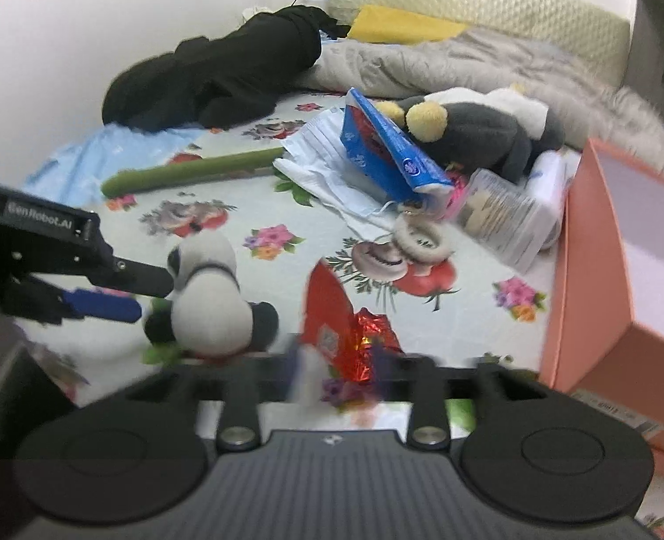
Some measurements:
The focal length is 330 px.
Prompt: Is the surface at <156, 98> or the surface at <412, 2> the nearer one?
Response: The surface at <156, 98>

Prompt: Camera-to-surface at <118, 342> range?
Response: About 242 millimeters

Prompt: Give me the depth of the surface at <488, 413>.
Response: About 66 millimeters

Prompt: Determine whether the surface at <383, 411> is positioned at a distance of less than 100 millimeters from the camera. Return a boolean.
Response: False

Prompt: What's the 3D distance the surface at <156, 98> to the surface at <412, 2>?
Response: About 1651 millimeters

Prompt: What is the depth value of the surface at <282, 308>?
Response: About 277 millimeters

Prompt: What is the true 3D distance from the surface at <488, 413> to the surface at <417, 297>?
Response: About 221 millimeters

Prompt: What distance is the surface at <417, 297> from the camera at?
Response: About 283 millimeters

